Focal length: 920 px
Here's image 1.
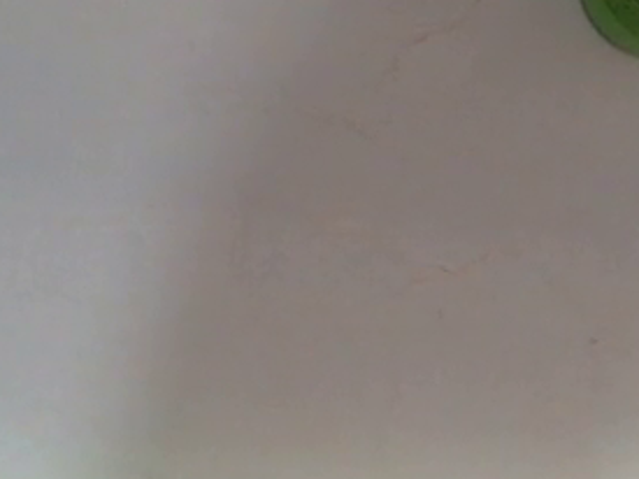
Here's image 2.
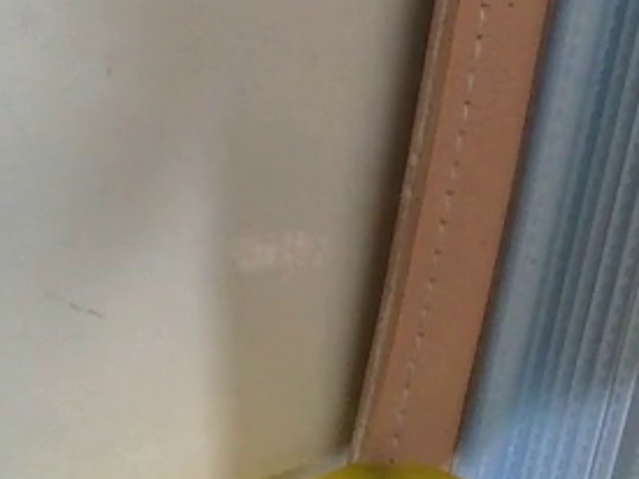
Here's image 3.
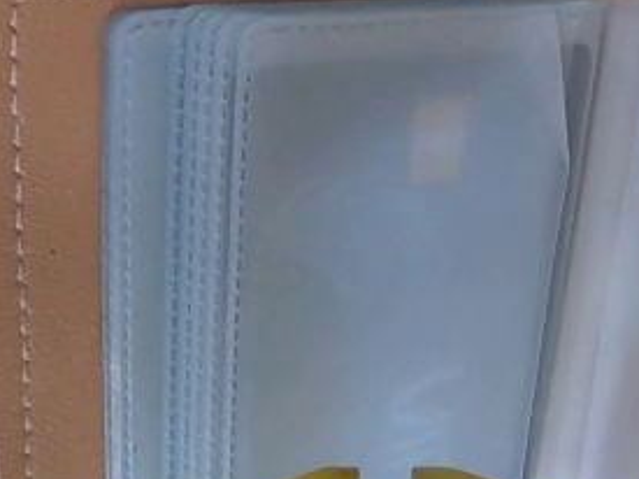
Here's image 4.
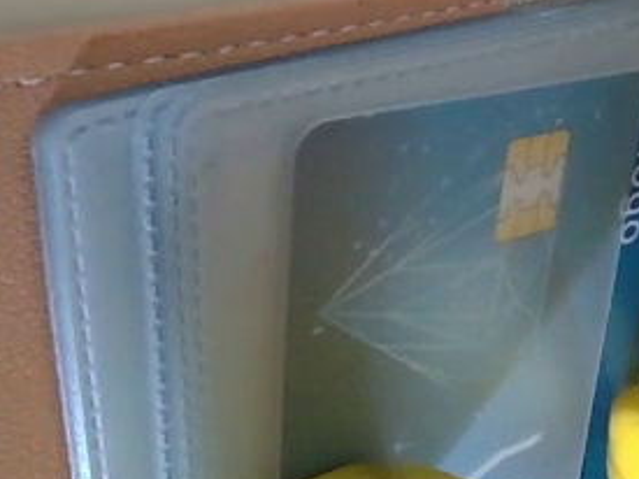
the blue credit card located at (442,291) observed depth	0.09 meters
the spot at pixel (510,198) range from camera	0.09 meters
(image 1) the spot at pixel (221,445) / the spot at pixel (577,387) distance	0.11 meters
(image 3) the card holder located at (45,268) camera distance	0.10 meters
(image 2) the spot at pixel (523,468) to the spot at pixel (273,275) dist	0.04 meters
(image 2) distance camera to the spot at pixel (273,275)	0.08 meters
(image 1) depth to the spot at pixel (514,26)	0.29 meters
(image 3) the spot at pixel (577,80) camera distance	0.12 meters
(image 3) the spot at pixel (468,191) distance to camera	0.12 meters
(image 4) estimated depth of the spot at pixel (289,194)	0.07 meters
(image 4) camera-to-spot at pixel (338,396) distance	0.09 meters
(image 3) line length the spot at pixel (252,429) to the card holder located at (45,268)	0.03 meters
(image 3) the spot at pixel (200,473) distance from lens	0.11 meters
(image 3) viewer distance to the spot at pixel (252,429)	0.11 meters
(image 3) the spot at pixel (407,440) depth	0.13 meters
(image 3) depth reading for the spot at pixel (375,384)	0.12 meters
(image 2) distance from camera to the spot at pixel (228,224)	0.08 meters
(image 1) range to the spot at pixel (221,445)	0.24 meters
